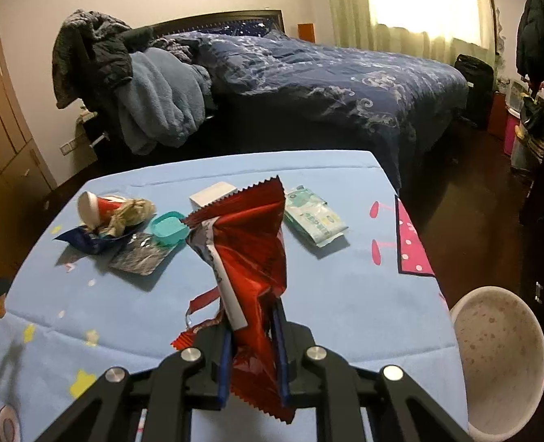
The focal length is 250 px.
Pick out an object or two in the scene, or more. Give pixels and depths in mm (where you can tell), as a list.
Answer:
- cup (95, 208): 257 mm
- white speckled bin (498, 359)

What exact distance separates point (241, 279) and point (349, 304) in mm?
127

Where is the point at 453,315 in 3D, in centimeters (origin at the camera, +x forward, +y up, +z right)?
(23.2, -10.8, 22.8)

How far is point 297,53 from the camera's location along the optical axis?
865 millimetres

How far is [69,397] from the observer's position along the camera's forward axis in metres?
0.121

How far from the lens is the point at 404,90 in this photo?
51.9 centimetres

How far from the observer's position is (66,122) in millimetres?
1393

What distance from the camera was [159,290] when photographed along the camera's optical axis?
0.212 metres

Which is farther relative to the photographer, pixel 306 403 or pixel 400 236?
pixel 400 236

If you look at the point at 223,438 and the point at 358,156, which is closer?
the point at 223,438

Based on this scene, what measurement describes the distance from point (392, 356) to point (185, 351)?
0.151 meters

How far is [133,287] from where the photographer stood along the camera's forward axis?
21.6 cm

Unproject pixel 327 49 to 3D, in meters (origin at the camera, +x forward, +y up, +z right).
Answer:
(1.723, 1.463, 0.495)

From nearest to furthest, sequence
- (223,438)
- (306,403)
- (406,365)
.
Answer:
(306,403) < (223,438) < (406,365)

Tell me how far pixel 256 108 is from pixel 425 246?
0.776 m

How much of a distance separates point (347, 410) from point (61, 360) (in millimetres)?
260

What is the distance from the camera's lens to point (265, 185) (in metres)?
0.097

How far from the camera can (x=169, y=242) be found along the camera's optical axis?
0.801 feet
